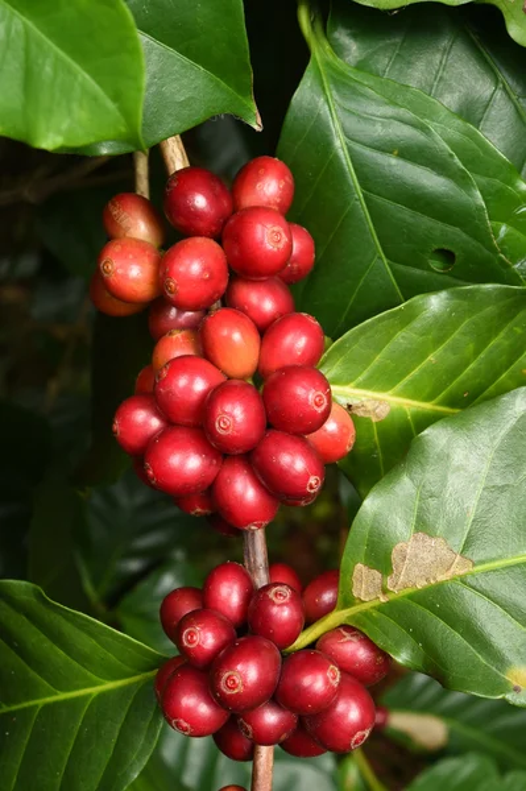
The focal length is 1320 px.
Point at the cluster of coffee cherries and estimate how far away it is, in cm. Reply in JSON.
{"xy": [223, 347], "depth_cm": 26.3}
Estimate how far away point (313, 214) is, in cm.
30.2
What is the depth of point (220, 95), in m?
0.26
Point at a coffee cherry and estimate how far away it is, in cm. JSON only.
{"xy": [344, 717], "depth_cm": 26.0}
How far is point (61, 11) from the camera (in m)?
0.23
